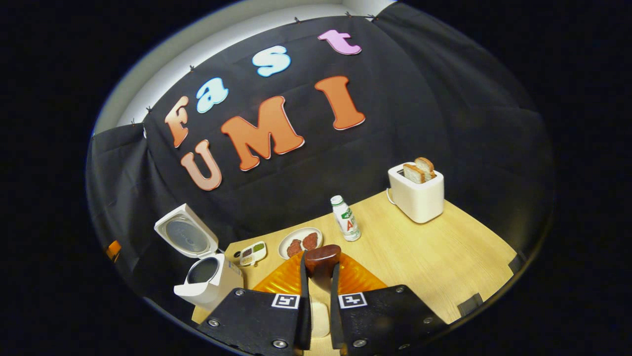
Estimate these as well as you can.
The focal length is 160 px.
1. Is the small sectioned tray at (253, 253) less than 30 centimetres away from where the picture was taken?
No.
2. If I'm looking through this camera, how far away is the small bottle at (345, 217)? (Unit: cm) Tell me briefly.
48.2 centimetres from the camera.
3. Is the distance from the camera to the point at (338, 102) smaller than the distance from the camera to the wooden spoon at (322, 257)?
No.
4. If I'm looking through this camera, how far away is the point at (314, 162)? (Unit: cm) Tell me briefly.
I'd say 76.4 centimetres.
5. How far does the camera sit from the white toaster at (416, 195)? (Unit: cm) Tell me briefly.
Maybe 38.4 centimetres.
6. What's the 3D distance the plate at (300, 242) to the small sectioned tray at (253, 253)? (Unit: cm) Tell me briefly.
Estimated: 25.8 centimetres.
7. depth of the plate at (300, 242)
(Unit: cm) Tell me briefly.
Estimated at 62.5 centimetres.
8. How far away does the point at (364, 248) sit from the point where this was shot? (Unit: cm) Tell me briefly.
Around 44.9 centimetres.
